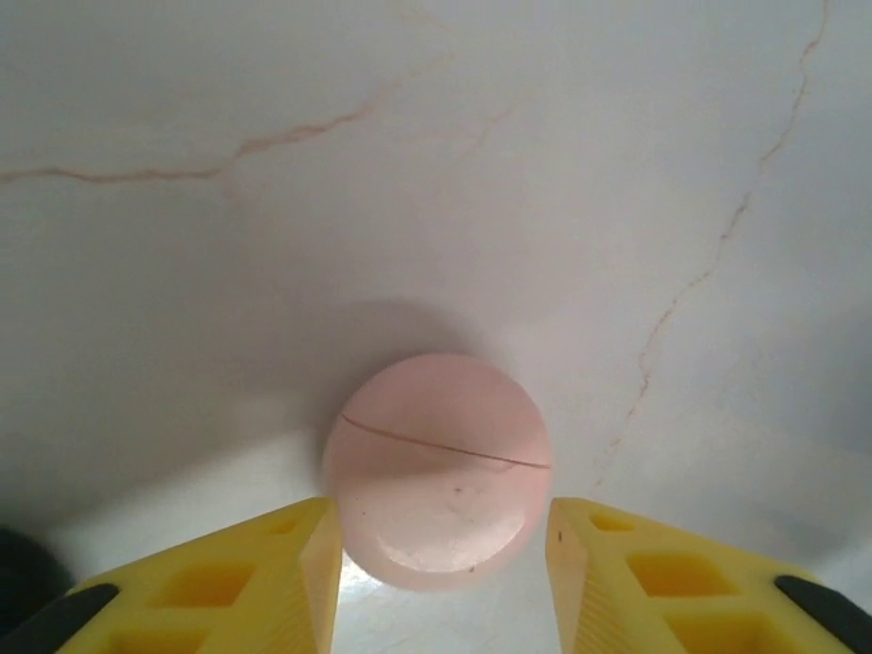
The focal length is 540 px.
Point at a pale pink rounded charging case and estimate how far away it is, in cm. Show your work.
Location: (438, 455)
Endpoints: (408, 360), (472, 581)
Size in the image = √((472 − 408)² + (581 − 360)²) = 230 px
Real size ≈ 4.5 cm
Distance = focal length × real size ÷ size in the image = 540 × 4.5 ÷ 230 = 10.6 cm
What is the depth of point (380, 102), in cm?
11.0
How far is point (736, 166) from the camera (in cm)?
16.0
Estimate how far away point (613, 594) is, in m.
0.060
